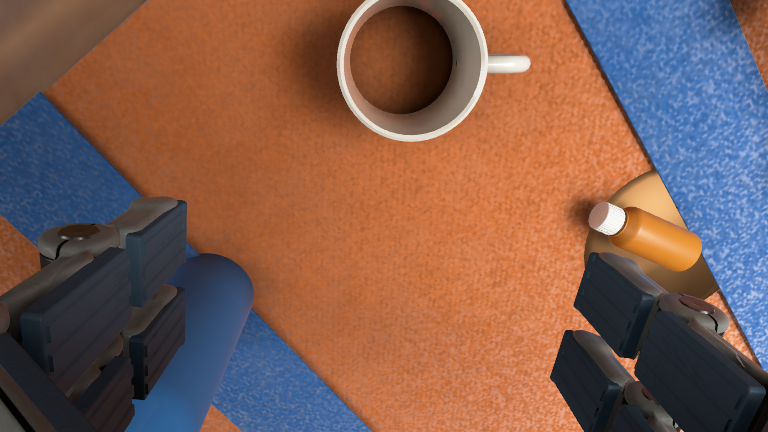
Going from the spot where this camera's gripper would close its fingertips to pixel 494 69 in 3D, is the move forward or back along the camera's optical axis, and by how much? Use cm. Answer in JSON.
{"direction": "forward", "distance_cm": 14.5}

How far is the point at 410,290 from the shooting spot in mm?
423

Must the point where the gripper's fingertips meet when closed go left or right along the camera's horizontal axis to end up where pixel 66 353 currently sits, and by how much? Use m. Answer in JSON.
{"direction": "left", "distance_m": 0.056}

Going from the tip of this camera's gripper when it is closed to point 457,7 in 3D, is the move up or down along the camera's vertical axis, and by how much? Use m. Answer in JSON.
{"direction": "up", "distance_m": 0.145}

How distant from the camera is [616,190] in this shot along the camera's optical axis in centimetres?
39.9

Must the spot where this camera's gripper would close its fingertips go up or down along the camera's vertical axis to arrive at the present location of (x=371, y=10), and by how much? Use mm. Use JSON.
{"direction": "up", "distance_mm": 155}

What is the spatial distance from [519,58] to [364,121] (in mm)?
105

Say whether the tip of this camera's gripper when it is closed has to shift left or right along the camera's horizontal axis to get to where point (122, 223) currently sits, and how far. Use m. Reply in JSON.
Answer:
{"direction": "left", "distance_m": 0.062}

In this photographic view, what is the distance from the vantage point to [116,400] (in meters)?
0.106

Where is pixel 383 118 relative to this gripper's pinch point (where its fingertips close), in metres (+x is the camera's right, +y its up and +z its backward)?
(-0.001, 0.094, -0.185)

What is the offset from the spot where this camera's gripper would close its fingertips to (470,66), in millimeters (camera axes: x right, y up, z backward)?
(56, 122, -158)

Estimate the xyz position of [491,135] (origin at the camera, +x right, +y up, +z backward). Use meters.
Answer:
(0.087, 0.065, -0.378)

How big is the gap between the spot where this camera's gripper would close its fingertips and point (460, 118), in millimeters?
172

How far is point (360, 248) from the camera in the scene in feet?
1.333

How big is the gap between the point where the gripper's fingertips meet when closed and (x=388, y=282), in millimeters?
274

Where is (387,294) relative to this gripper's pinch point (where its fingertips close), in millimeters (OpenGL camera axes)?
(3, -46, -276)

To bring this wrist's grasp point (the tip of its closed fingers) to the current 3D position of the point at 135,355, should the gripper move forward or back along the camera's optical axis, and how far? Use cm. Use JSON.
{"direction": "back", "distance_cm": 2.9}

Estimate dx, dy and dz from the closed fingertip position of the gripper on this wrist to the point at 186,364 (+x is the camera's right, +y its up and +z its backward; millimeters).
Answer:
(-119, -64, -134)

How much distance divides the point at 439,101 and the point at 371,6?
0.332ft

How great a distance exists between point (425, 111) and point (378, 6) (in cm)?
8.5
